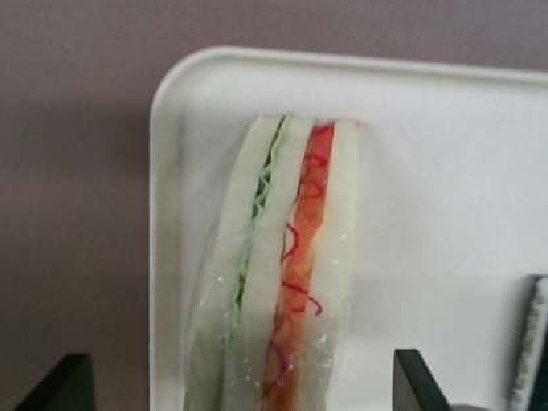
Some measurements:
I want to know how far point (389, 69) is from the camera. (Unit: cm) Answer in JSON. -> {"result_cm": 21.8}
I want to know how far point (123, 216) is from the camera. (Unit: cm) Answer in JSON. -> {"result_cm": 25.2}
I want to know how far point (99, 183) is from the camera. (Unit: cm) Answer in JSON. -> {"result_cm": 24.9}
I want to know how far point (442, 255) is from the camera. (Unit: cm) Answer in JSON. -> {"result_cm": 23.6}
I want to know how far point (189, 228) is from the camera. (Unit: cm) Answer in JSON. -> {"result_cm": 24.7}
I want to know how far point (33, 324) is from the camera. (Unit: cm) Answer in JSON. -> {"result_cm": 27.3}
